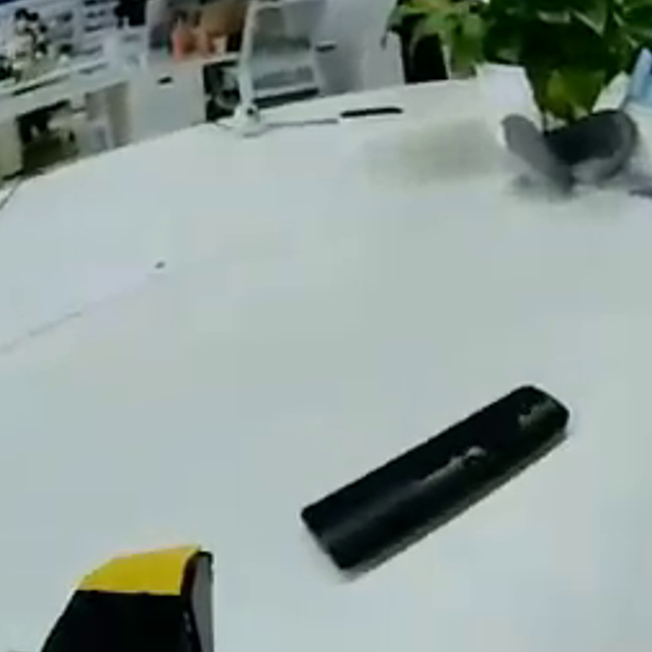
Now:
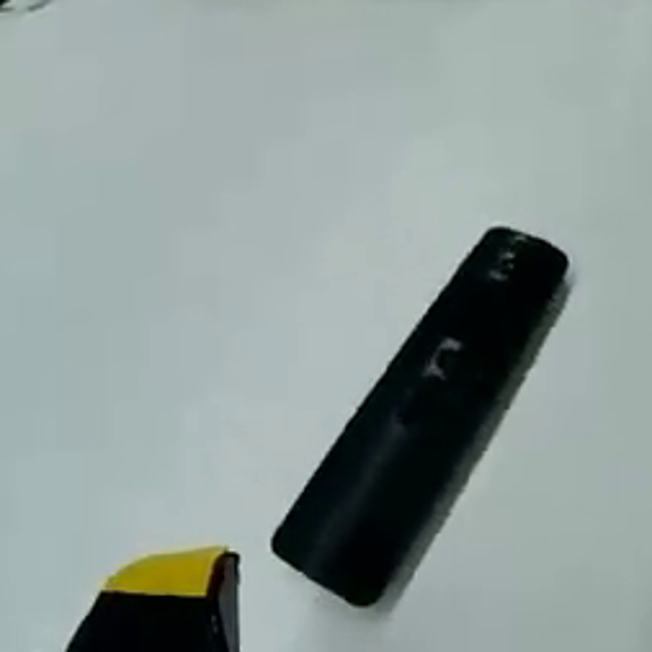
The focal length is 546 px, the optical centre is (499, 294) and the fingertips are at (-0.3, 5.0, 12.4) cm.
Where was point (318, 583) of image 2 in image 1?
[321, 547]
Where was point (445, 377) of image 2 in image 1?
[463, 468]
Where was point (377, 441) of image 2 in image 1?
[394, 486]
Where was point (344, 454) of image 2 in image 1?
[369, 483]
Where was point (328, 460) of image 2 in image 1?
[359, 482]
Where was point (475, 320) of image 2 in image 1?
[493, 439]
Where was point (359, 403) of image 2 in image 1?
[392, 458]
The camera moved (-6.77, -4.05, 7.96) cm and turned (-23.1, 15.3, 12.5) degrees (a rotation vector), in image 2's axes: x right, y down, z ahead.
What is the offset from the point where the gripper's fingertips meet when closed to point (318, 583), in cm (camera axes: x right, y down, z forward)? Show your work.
Same point in image 1: (321, 547)
Lens distortion: significant, but it mostly cancels in the depth
With the camera's turn undone = (321, 547) rotated by (23.1, -15.3, -12.5) degrees = (211, 372)
Parallax in y = 372 - 583 = -211 px
Pixels from centre = 372 - 294 = 78 px
Depth = (focal length * move down - pixels from centre * move ahead) / parallax = (546 * (-4.05) - 78 * 7.96) / (-211) = (-2211.3 - 620.88) / (-211) = -2832.18 / (-211) = 13.4 cm
Right of the camera ≈ -5.2 cm
Down from the camera ≈ 8.2 cm
Offset = (right, down, depth) - fingertips = (-5.2, 8.2, 13.4) - (-0.3, 5.0, 12.4) = (-4.9, 3.2, 1.0) cm
Between the fingers? no
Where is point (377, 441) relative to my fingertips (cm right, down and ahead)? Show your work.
Same point in image 1: (394, 486)
Lens distortion: small
With the camera's turn undone = (394, 486) rotated by (23.1, -15.3, -12.5) degrees = (265, 299)
Parallax in y = 299 - 441 = -142 px
Pixels from centre = 299 - 294 = 5 px
Depth = (focal length * move down - pixels from centre * move ahead) / parallax = (546 * (-4.05) - 5 * 7.96) / (-142) = (-2211.3 - 39.8) / (-142) = -2251.1 / (-142) = 15.9 cm
Right of the camera ≈ -3.7 cm
Down from the camera ≈ 4.4 cm
Offset = (right, down, depth) - fingertips = (-3.7, 4.4, 15.9) - (-0.3, 5.0, 12.4) = (-3.4, -0.6, 3.5) cm
Between the fingers? no
